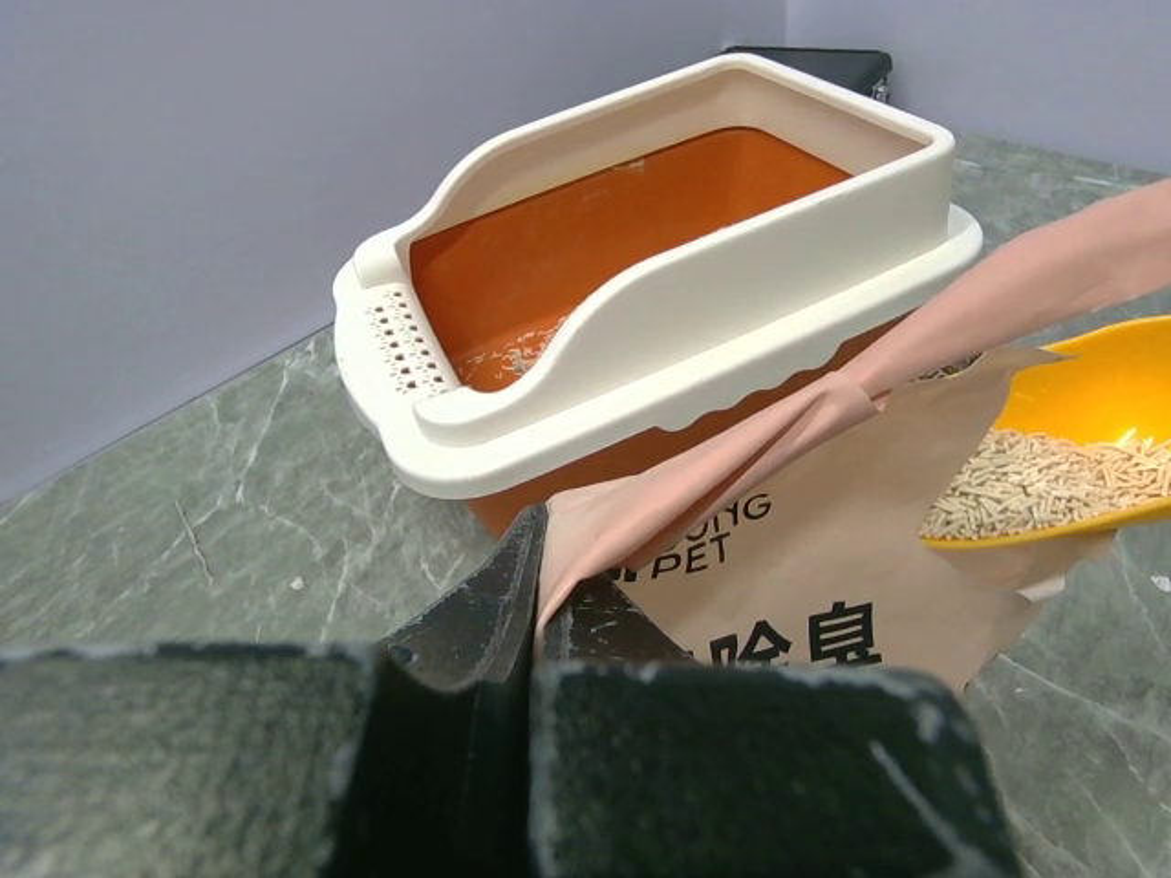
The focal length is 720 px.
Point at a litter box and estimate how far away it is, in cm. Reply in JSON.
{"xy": [518, 346], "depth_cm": 60.3}
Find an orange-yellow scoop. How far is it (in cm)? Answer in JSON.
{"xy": [1107, 394], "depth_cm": 20.5}
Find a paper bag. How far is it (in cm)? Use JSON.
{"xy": [818, 575], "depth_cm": 16.8}
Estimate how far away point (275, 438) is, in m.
0.588
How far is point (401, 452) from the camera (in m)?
0.380
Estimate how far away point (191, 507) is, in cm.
54.6
